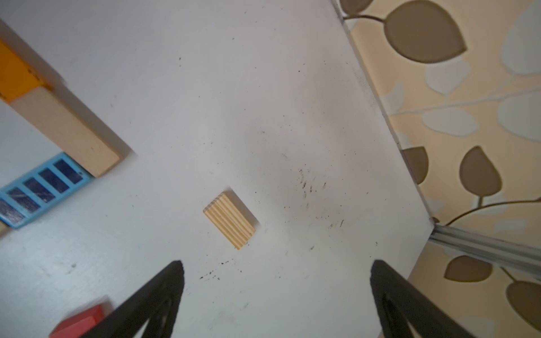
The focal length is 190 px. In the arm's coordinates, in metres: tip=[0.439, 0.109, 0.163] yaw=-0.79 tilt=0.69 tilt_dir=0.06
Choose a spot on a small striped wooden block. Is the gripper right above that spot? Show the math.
Small striped wooden block: at (228, 220)
Spot straight below the gripper: (216, 216)
Error right in the picture ≈ 0.015 m
Error up in the picture ≈ -0.005 m
Picture right, in the arm's axes = (cos(yaw), sin(yaw)) = (cos(-0.79), sin(-0.79)) = (0.704, -0.710)
Picture up, in the arm's axes = (-sin(yaw), cos(yaw)) = (0.710, 0.704)
Move = error right × picture right + error up × picture up = 0.015 × (0.704, -0.710) + (-0.005) × (0.710, 0.704) = (0.007, -0.014) m
Target = tip + move = (0.439, 0.109) + (0.007, -0.014) = (0.446, 0.095) m
Distance to move = √(0.007² + (-0.014)²) = 0.016 m
Lined up (within 0.02 m)? 0.016 < 0.02, so yes
